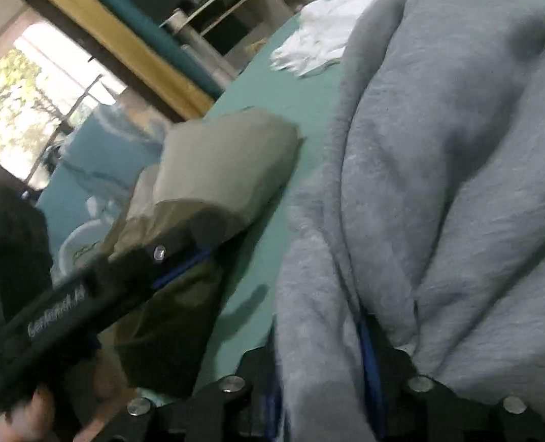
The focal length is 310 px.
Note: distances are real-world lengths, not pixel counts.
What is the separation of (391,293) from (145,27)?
153.9 cm

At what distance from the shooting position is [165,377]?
22.6cm

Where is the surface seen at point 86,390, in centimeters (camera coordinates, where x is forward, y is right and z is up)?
(13.1, -10.8, -8.8)

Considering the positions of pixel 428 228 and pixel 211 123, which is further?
pixel 211 123

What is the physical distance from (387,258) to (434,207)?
0.031 meters

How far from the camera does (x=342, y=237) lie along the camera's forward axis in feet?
0.373

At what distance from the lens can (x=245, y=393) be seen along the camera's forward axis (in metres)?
0.072

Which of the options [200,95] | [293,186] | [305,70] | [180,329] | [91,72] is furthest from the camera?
[91,72]

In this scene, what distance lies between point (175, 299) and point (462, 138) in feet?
0.719

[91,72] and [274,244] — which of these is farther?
[91,72]

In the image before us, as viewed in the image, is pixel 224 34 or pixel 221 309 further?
pixel 224 34

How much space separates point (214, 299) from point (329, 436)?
0.667 feet

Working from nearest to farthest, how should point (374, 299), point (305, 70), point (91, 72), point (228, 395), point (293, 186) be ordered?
point (228, 395)
point (374, 299)
point (293, 186)
point (305, 70)
point (91, 72)

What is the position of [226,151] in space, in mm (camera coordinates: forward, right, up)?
(265, -41, 60)

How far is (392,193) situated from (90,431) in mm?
191

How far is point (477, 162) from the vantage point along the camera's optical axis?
115 mm

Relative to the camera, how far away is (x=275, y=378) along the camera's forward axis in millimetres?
79

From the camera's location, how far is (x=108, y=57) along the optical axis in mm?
1265

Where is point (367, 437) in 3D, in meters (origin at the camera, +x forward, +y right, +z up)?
(0.056, 0.020, -0.050)

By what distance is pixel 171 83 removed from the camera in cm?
134.7

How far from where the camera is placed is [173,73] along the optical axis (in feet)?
4.310

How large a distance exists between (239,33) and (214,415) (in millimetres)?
1980

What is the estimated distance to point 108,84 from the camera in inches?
98.83
